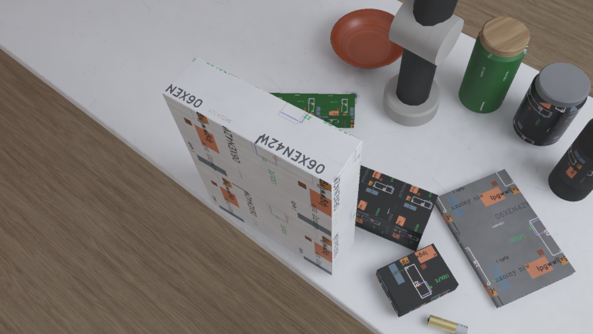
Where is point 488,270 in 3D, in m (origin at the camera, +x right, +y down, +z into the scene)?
(0.264, 0.143, 0.745)

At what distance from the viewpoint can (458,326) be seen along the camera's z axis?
0.710 metres

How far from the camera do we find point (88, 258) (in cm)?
169.7

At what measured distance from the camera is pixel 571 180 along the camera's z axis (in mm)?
758

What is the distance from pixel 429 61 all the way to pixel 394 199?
20.0cm

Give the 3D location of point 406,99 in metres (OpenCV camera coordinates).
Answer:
(0.171, -0.105, 0.848)

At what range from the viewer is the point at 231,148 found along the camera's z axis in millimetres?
593

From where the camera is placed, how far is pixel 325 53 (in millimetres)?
962

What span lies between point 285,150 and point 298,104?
339 mm

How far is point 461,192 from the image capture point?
0.804 meters

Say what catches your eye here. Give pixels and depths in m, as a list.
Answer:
- box [270,162]: 0.562 m
- bowl [365,39]: 0.966 m
- book [503,238]: 0.766 m
- jar [551,103]: 0.757 m

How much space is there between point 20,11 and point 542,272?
1.034 m

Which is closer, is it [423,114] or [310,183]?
[310,183]

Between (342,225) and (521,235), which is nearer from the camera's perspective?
(342,225)

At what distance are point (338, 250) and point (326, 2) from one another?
52.0cm

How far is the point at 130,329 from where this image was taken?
158.3 centimetres

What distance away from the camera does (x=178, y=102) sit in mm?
577
